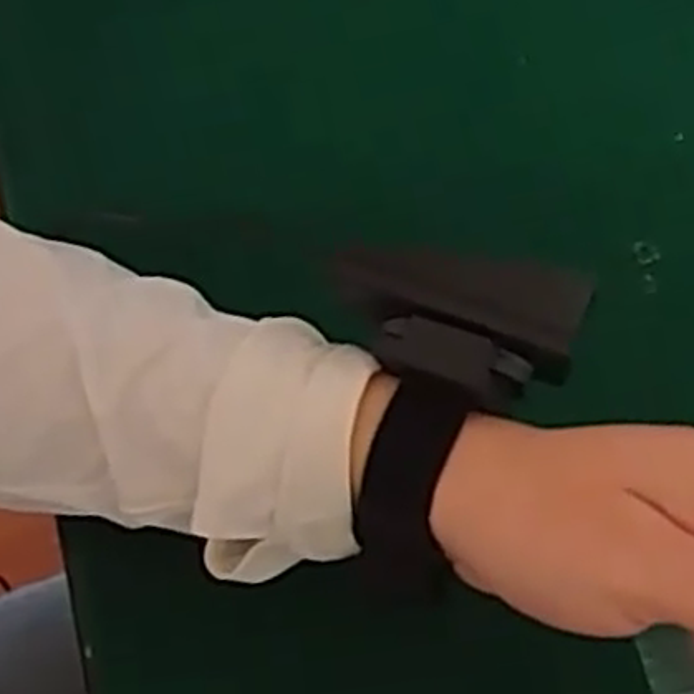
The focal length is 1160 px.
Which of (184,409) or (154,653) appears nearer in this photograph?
(184,409)

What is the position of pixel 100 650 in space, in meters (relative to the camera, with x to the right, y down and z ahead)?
(-0.110, 0.134, 0.531)

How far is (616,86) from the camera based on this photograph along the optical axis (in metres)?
0.54

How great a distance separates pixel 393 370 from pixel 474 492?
1.68 inches

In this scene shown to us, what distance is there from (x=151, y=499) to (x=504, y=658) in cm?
21.9

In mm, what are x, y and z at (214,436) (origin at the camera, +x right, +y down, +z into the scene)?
(-38, 25, 336)

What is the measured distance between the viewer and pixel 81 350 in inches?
13.49

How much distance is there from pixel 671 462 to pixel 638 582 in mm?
33

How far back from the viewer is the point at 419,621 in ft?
1.70

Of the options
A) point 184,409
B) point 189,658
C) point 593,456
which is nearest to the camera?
point 593,456

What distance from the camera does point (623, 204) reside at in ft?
1.48

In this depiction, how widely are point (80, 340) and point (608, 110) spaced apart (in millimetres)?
300

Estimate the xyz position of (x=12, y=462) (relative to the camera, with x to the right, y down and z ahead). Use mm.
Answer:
(-103, 35, 363)

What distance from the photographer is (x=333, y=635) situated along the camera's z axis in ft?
1.71

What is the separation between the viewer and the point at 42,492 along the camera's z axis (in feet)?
1.20

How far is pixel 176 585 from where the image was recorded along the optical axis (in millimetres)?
530

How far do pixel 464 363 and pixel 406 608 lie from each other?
0.23m

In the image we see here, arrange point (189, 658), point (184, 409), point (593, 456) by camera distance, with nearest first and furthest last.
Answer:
1. point (593, 456)
2. point (184, 409)
3. point (189, 658)

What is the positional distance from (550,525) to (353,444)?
0.06 meters

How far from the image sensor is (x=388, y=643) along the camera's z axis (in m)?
0.52

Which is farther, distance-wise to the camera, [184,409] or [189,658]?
[189,658]

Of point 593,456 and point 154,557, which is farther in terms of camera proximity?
point 154,557

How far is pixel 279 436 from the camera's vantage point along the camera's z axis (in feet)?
1.08
